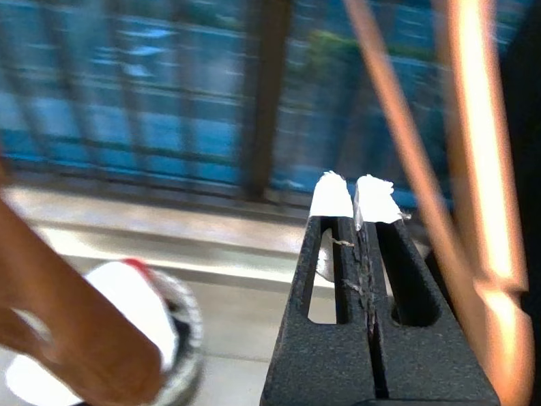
What's the depth of the spot at (67,404) in this frame (millimeters)? Roughly is fine.
940
Give the depth of the spot at (280,274) relative to the camera. (Unit: millimeters) Roughly is fine.
1263
Distance of the spot at (44,395) from camera < 700 mm? (yes/no)
no
What's the as-the-crow-flies distance from the spot at (67,404) to the spot at (44,395) (millimeters)? Roughly is fine.
48
